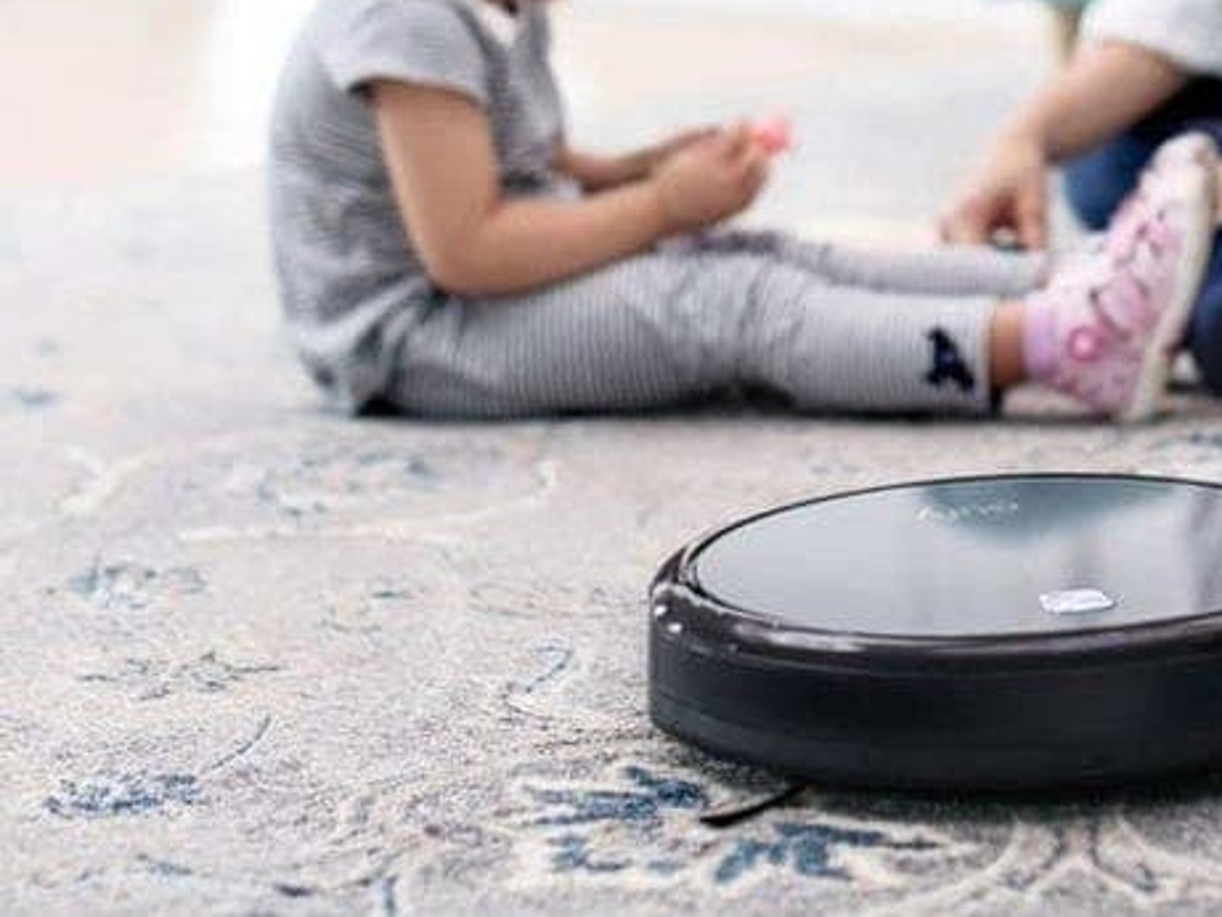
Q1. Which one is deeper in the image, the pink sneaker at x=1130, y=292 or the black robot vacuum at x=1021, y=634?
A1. Of the pair the black robot vacuum at x=1021, y=634 and the pink sneaker at x=1130, y=292, the one farther out is the pink sneaker.

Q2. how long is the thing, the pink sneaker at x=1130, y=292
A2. Based on the photo, the length of the pink sneaker at x=1130, y=292 is estimated at 0.5 ft.

